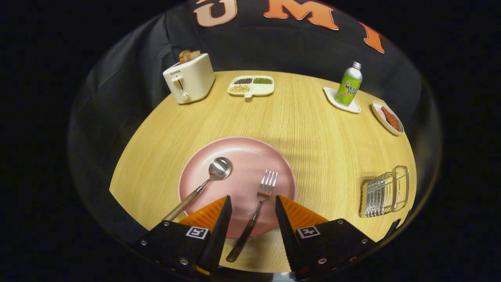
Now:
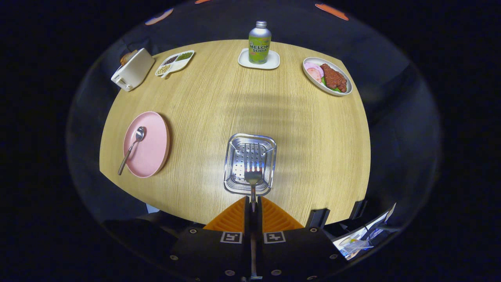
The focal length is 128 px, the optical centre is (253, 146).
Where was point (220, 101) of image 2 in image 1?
[335, 141]
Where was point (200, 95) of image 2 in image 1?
[311, 131]
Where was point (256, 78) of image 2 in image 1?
[350, 120]
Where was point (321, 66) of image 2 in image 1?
[382, 109]
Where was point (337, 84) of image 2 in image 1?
[394, 125]
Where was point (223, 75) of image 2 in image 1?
[324, 114]
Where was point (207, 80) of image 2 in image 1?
[310, 115]
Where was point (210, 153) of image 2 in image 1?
[340, 198]
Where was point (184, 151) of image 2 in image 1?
[308, 199]
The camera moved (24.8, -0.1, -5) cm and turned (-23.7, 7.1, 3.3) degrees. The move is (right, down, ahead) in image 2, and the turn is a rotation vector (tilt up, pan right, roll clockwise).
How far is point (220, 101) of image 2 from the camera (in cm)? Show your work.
Match in image 1: (335, 141)
Lens distortion: too large to triangulate
Depth ~ 30.7 cm
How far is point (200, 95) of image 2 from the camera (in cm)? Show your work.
Match in image 1: (311, 131)
Lens distortion: too large to triangulate
Depth ~ 31.0 cm
